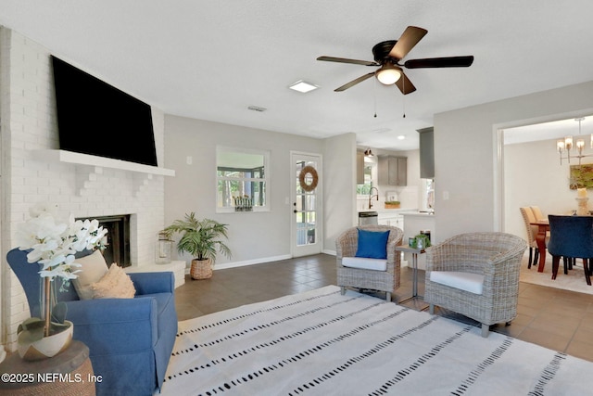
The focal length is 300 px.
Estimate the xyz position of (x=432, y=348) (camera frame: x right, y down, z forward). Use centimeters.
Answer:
(109, 120, 241)

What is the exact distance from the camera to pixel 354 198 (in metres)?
6.04

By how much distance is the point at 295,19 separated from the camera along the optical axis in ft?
7.31

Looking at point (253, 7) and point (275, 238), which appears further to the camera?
point (275, 238)

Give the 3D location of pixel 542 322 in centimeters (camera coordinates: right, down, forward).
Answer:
(237, 120, 291)

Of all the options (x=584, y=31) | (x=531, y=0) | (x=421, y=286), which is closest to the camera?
(x=531, y=0)

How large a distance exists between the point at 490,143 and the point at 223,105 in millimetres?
3712

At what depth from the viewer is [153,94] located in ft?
12.5

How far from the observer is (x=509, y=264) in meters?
2.64

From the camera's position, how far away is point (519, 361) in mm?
2217

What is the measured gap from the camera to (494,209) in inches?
160

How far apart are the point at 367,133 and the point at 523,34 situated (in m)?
3.67

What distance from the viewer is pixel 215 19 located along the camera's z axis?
7.31 ft

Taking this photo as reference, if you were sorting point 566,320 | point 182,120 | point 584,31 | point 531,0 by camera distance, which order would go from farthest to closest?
point 182,120, point 566,320, point 584,31, point 531,0

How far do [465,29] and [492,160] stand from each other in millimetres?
2332

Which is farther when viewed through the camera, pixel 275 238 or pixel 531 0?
pixel 275 238

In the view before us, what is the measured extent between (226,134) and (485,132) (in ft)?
13.1

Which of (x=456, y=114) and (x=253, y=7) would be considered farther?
(x=456, y=114)

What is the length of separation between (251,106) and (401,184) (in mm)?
5140

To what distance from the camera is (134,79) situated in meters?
3.35

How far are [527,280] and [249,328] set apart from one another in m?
4.04

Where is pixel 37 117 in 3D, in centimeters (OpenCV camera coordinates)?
(-228, -71, 265)

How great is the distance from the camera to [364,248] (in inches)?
144
